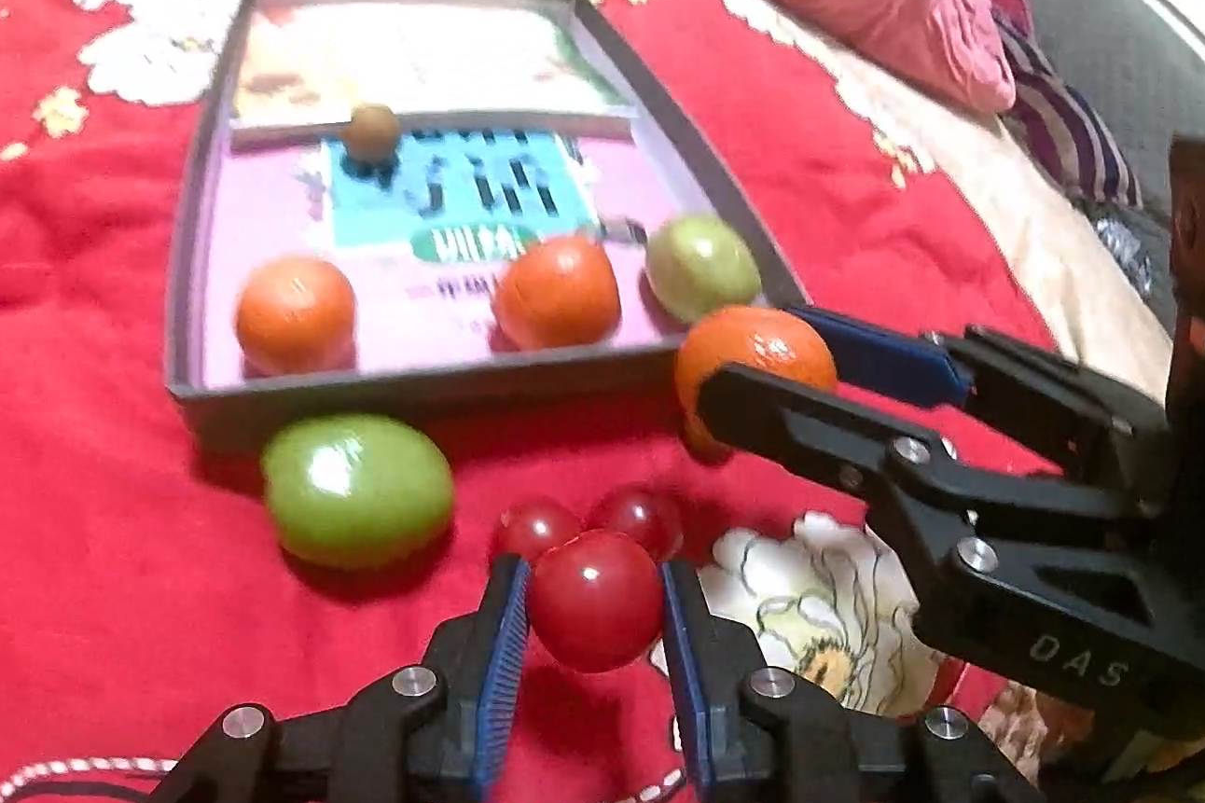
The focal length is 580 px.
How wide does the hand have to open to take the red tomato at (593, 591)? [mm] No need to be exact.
28 millimeters

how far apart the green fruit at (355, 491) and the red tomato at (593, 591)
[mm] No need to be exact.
67 millimeters

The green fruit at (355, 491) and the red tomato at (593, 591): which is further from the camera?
the green fruit

